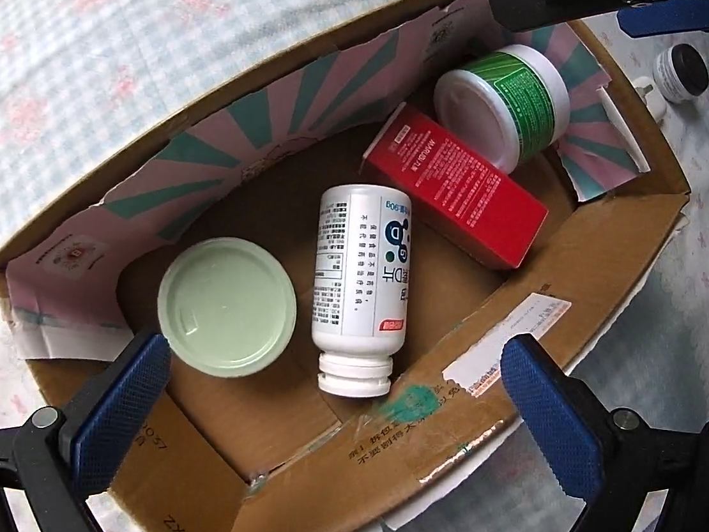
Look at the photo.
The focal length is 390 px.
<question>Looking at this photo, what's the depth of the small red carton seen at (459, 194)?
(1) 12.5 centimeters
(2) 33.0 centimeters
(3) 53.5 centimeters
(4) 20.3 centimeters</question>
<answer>(4) 20.3 centimeters</answer>
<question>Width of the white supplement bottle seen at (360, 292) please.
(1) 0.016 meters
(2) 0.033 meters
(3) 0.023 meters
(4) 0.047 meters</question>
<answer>(4) 0.047 meters</answer>
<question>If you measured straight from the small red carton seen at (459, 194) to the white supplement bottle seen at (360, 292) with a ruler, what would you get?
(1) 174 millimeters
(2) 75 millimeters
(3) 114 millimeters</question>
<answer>(2) 75 millimeters</answer>
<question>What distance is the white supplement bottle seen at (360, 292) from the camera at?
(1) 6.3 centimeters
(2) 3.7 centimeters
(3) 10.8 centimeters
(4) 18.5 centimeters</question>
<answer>(4) 18.5 centimeters</answer>
